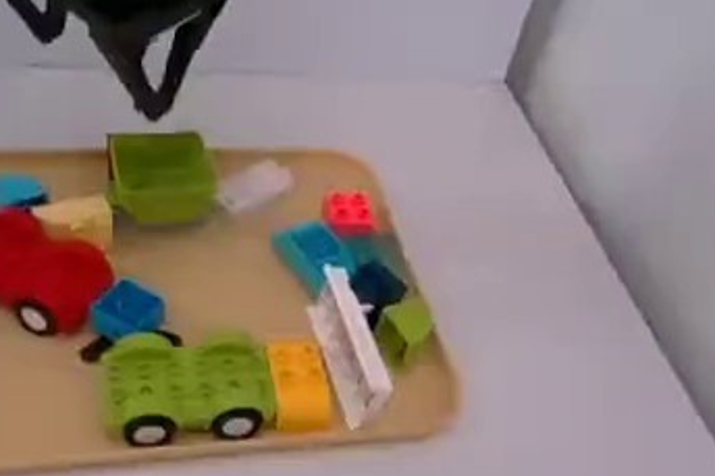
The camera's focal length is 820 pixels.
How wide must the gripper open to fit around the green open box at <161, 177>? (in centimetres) roughly 6.9 centimetres
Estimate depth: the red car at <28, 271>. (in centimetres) roughly 48.3 centimetres
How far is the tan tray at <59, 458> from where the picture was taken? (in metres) roughly 0.432 metres
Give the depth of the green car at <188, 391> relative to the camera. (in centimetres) roughly 45.2 centimetres
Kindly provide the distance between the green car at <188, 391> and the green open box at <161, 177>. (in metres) roughly 0.172 metres
